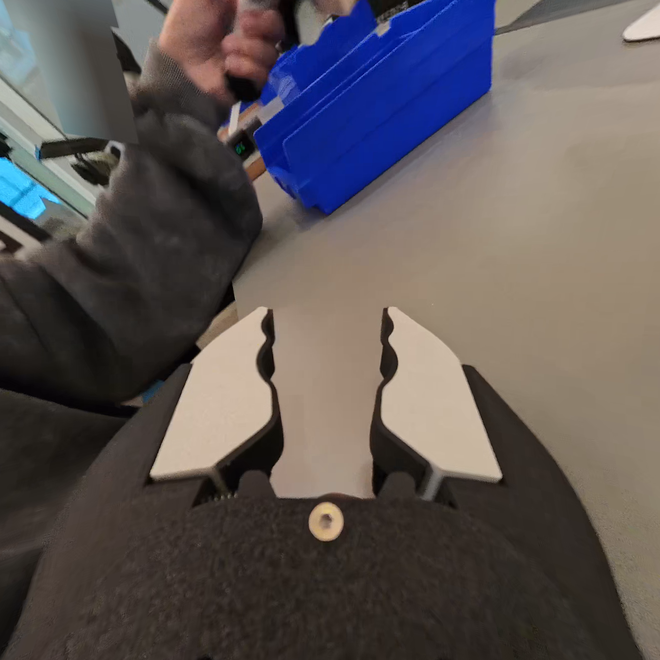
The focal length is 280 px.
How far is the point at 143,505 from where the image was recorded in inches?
2.16

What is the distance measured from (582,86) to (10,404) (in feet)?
1.95

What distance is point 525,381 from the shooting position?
147 millimetres

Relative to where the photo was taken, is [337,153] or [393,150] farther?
[393,150]

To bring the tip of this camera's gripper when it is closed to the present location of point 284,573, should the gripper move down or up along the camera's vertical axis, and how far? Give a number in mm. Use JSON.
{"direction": "down", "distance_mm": 48}

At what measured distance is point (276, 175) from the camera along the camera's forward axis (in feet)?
1.41

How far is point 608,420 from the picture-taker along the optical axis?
0.400ft

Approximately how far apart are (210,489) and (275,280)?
306mm

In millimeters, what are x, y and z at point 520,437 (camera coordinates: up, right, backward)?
(-26, 47, -68)

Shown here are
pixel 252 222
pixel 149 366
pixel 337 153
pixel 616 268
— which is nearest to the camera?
pixel 616 268

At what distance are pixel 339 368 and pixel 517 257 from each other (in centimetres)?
14.9

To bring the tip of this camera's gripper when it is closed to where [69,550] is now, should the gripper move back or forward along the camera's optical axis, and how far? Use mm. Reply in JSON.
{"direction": "back", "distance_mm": 95}

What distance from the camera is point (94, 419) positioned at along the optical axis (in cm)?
28.3

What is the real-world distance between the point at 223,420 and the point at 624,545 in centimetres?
14.8

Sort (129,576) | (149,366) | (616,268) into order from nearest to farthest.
(129,576)
(616,268)
(149,366)

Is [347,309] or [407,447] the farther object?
[347,309]

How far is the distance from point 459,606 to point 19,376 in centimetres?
41.5

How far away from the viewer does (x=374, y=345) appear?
0.694 feet

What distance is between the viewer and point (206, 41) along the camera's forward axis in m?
0.28

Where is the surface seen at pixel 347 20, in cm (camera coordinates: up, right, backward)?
(84.1, 4.8, -75.1)

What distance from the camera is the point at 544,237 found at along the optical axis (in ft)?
0.63

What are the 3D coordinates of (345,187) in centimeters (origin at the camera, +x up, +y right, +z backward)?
(18.4, 2.0, -35.9)

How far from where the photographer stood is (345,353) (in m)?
0.22

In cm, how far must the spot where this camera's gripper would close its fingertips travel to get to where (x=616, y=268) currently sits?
16.6

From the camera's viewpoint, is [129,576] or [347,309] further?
[347,309]

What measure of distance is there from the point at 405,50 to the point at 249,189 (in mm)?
233

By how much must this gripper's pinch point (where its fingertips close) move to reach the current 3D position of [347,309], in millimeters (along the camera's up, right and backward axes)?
(9, 17, -106)
